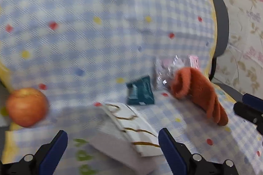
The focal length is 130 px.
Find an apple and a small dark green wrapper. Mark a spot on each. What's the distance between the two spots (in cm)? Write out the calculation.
Apple: pixel (27, 106), depth ≈ 18.3 cm
Small dark green wrapper: pixel (140, 91), depth ≈ 26.4 cm
Difference across the image ≈ 20.3 cm
Depth difference = 26.4 − 18.3 = 8.1 cm
Straight-line distance = √(difference across the image² + depth difference²) = √(20.3² + 8.1²) = 21.9 cm
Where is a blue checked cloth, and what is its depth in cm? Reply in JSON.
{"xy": [92, 19], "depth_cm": 18.0}
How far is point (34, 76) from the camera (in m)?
0.208
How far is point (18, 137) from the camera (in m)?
0.181
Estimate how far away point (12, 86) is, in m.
0.202
